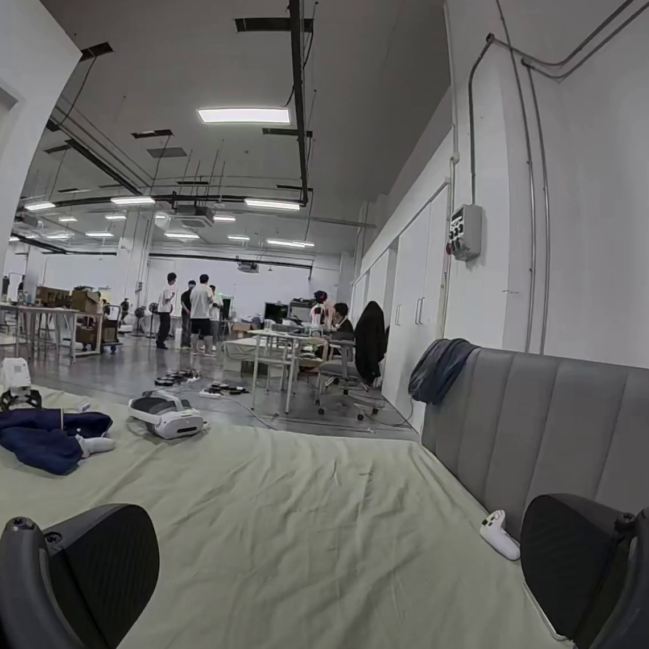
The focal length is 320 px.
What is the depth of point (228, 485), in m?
0.668
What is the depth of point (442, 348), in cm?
99.1
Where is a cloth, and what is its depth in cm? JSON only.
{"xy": [438, 366], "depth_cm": 96.1}
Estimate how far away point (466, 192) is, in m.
2.338
